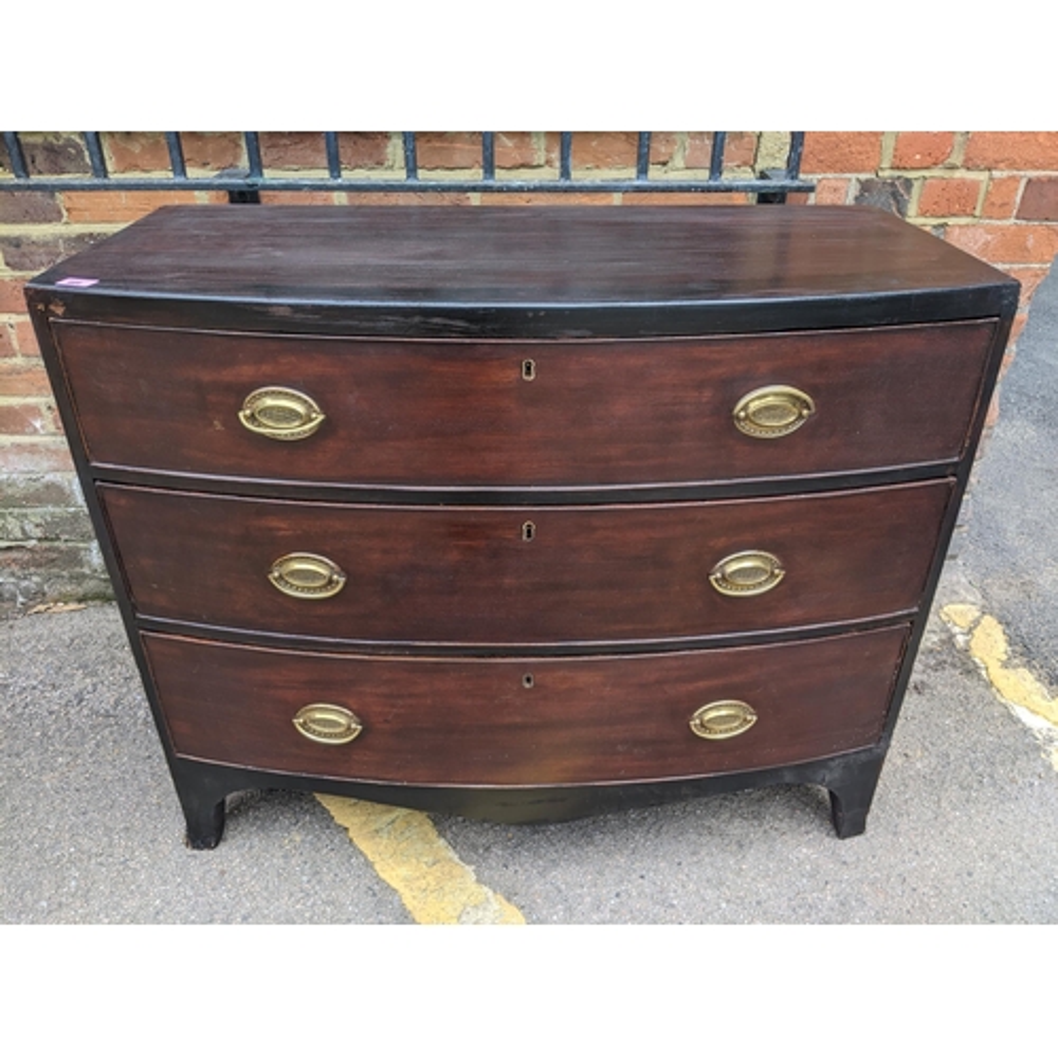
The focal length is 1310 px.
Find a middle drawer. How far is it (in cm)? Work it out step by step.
Pixel: (525, 563)
Endpoints: (125, 570), (925, 563)
Size in the image = sqrt((925 - 125)^2 + (570 - 563)^2) = 800 px
Actual size ≈ 96.1 cm
Distance from the camera = focal length * actual size / size in the image = 1310 * 96.1 / 800 = 157.4 cm
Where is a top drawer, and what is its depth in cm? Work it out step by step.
Pixel: (523, 403)
Endpoints: (79, 409), (974, 403)
Size in the image = sqrt((974 - 79)^2 + (409 - 403)^2) = 895 px
Actual size ≈ 100.6 cm
Distance from the camera = focal length * actual size / size in the image = 1310 * 100.6 / 895 = 147.2 cm
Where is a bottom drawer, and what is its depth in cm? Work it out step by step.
Pixel: (525, 707)
Endpoints: (170, 714), (887, 707)
Size in the image = sqrt((887 - 170)^2 + (714 - 707)^2) = 717 px
Actual size ≈ 92.5 cm
Distance from the camera = focal length * actual size / size in the image = 1310 * 92.5 / 717 = 169.0 cm
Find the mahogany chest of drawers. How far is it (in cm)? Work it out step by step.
Pixel: (519, 494)
Endpoints: (87, 494), (959, 494)
Size in the image = 959 - 87 = 872 px
Actual size ≈ 102.9 cm
Distance from the camera = focal length * actual size / size in the image = 1310 * 102.9 / 872 = 154.6 cm
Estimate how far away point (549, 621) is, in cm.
159.6
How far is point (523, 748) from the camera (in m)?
1.696
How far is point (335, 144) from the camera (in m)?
1.912
